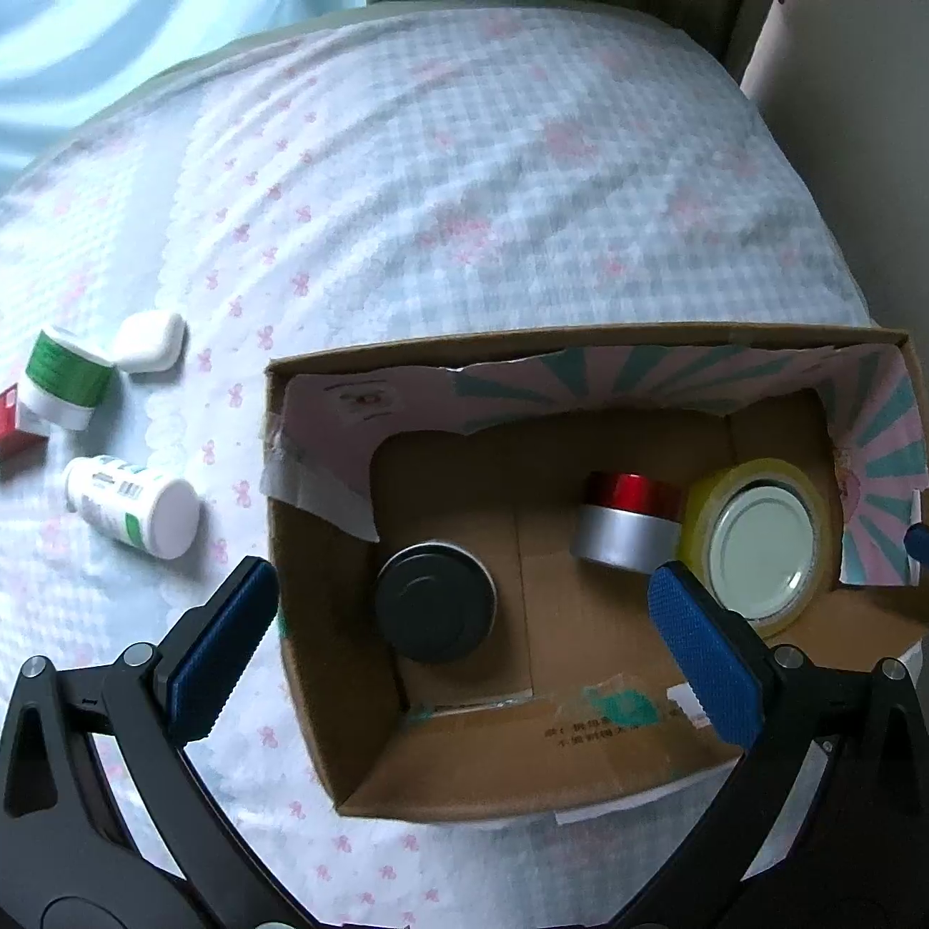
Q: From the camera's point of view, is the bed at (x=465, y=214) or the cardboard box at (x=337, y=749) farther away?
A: The bed lies farther out.
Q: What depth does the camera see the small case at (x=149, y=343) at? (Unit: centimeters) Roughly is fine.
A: I'd estimate 23cm.
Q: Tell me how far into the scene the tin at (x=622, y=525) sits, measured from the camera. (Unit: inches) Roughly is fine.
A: Close to 7in.
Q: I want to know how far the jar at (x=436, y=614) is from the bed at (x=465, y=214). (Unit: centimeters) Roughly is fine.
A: Close to 25cm.
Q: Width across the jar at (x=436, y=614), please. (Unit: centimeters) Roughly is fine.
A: Around 5cm across.
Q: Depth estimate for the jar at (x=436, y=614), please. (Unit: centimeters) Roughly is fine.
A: Approximately 17cm.
